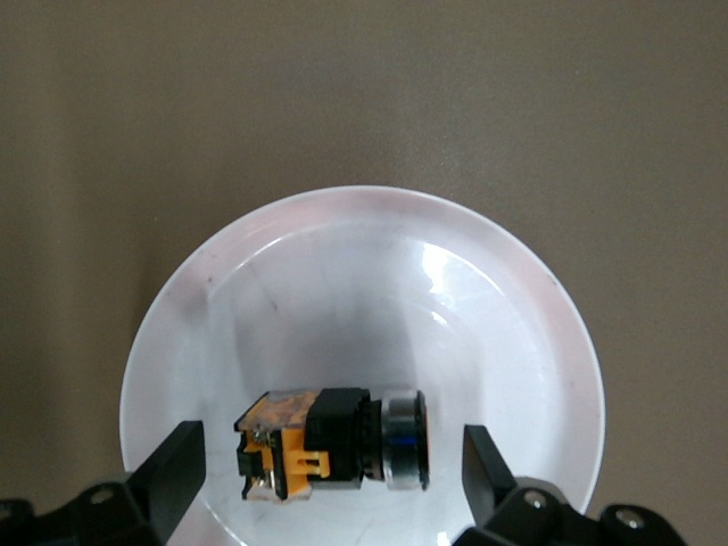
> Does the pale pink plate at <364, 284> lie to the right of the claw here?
yes
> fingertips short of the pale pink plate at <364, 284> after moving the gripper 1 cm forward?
yes
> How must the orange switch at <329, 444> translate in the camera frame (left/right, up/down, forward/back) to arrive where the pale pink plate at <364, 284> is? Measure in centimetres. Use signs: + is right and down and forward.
1.2, -5.3, 3.1
